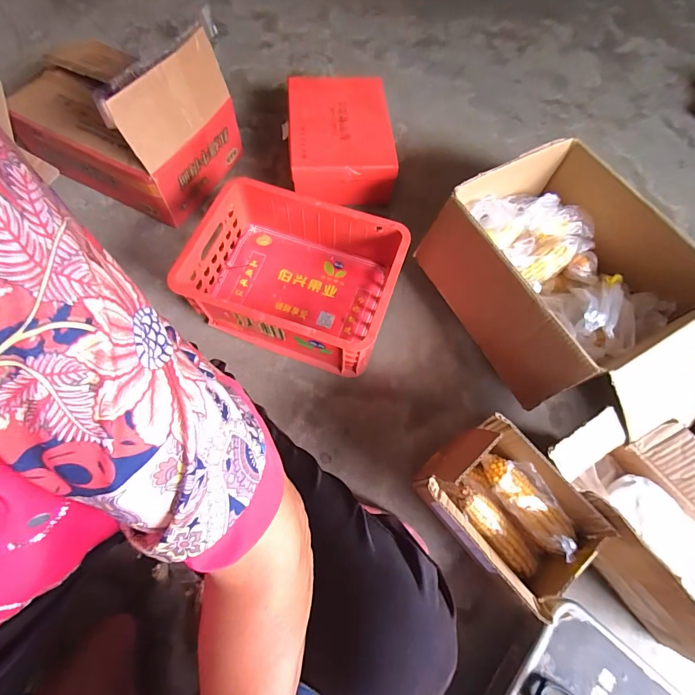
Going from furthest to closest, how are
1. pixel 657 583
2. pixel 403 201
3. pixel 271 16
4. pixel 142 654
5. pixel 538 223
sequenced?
pixel 271 16 → pixel 403 201 → pixel 538 223 → pixel 142 654 → pixel 657 583

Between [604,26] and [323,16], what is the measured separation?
885mm

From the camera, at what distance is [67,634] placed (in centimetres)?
51.6

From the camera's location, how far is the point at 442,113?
104.2 centimetres

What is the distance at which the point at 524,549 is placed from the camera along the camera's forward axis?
1.761ft

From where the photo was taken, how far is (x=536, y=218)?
2.487 feet

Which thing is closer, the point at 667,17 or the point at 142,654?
the point at 142,654

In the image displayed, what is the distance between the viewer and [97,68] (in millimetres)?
822

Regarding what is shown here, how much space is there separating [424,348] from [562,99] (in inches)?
34.93

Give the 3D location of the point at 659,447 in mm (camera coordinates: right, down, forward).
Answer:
(434, 140, 538)

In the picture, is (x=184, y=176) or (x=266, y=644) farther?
(x=184, y=176)

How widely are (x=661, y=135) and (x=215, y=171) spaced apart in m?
1.161

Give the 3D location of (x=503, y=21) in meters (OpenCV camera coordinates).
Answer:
(0.486, -1.017, 1.205)

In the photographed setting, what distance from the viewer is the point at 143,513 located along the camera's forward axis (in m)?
0.170

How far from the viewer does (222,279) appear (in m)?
0.780

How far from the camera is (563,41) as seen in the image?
3.928 feet

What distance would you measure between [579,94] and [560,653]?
4.355ft

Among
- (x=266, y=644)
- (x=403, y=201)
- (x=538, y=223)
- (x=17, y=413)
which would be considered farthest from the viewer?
(x=403, y=201)

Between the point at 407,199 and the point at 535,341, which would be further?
the point at 407,199

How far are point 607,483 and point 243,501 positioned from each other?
60.0 centimetres

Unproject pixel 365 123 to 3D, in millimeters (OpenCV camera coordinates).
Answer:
(41, -497, 856)

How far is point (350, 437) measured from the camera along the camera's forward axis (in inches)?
27.55

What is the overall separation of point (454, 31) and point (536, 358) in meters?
1.118
